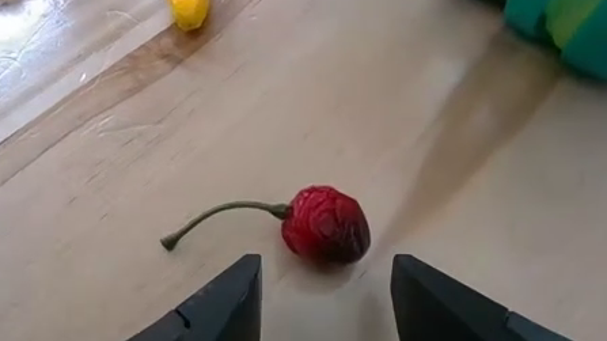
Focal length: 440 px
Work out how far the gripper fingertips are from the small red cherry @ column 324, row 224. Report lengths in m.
0.013 metres

